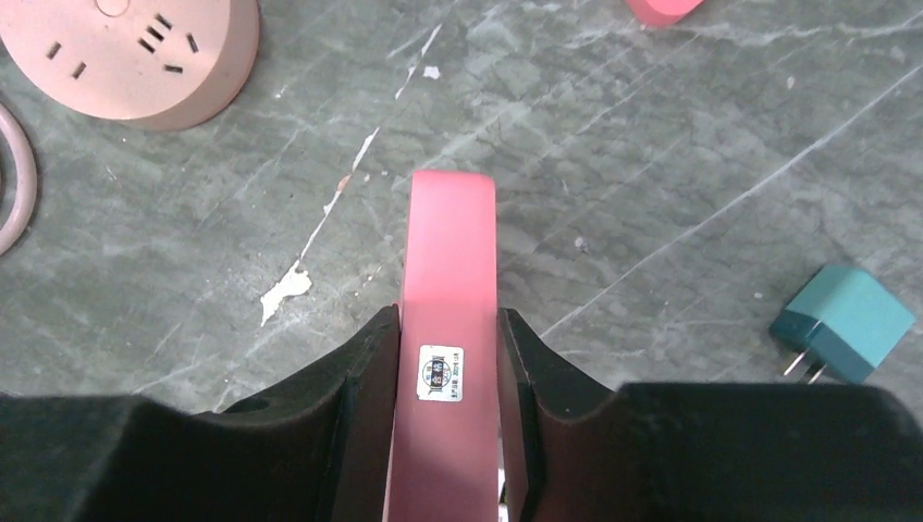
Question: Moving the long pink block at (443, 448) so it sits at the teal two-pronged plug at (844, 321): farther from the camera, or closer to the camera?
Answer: farther

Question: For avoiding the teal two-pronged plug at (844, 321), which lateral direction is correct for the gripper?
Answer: left

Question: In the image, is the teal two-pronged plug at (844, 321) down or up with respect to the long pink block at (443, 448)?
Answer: up

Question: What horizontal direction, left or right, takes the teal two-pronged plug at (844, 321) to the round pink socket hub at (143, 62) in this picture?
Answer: left

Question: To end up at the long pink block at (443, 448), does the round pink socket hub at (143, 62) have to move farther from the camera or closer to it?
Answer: closer

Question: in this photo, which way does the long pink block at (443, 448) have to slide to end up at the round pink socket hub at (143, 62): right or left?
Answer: left

